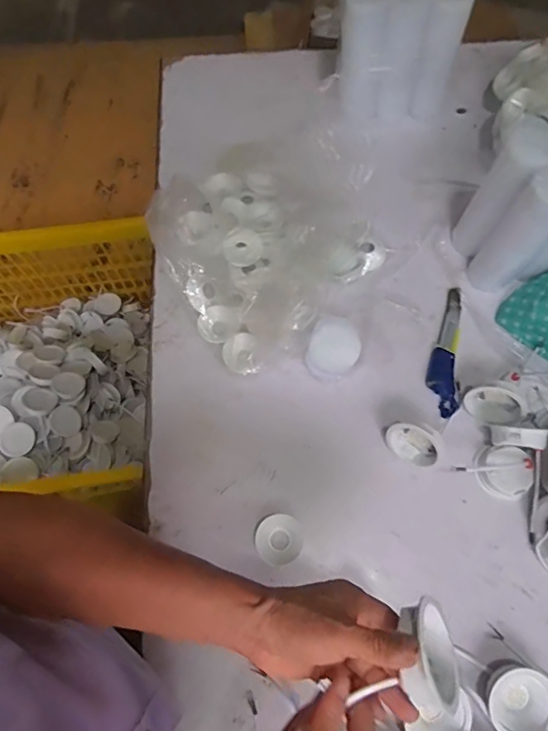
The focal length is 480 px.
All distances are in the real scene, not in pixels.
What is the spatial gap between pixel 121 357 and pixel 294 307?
2.909 feet

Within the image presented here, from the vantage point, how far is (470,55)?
92.0 centimetres

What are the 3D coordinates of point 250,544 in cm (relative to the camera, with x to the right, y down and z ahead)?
(-2.8, 21.6, 58.1)

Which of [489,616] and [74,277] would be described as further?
[74,277]

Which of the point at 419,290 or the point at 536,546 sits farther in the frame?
the point at 419,290

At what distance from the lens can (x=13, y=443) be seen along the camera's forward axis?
108.7 cm

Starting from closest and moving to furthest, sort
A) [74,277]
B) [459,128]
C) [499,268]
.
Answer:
1. [499,268]
2. [459,128]
3. [74,277]

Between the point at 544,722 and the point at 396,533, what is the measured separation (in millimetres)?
234

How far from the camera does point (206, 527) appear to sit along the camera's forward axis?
0.601 m

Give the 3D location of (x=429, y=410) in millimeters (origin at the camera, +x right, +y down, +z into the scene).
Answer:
(211, 61, 653)

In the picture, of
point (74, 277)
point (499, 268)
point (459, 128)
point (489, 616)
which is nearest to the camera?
point (489, 616)

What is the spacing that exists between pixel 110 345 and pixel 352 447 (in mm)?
942

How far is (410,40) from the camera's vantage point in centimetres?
72.0

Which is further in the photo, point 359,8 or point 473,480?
point 359,8

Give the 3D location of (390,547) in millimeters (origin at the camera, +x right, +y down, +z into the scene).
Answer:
(147, 229, 607)

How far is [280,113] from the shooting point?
35.67 inches

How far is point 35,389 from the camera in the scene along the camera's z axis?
114.0 centimetres

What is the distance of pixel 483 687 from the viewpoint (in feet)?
1.725

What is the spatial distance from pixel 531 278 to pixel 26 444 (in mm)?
1059

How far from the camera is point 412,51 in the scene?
73.6 cm

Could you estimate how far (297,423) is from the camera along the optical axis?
2.166 ft

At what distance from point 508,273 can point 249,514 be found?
18.93 inches

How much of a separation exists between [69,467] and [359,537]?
0.821m
